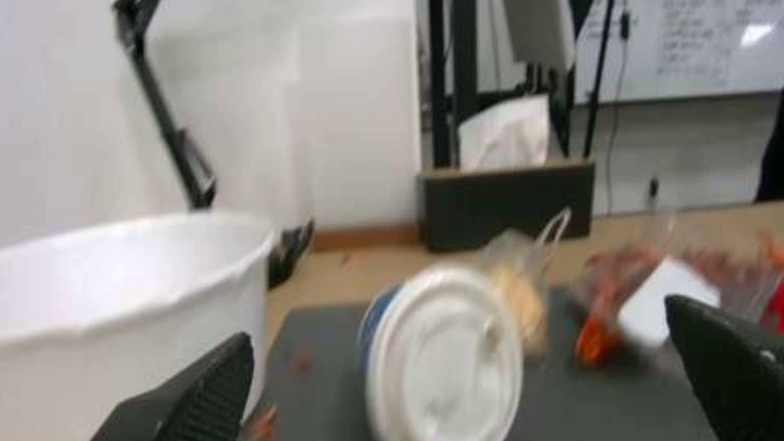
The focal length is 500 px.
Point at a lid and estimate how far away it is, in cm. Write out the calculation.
Position in the image: (444, 366)
Endpoints: (367, 374), (521, 374)
Apparent span = 521 − 367 = 154 px
True span ≈ 8.9 cm
Depth = focal length × true span ÷ apparent span = 500 × 8.9 ÷ 154 = 28.9 cm
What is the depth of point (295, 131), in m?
0.73
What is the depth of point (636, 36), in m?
2.47
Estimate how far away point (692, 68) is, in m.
2.51
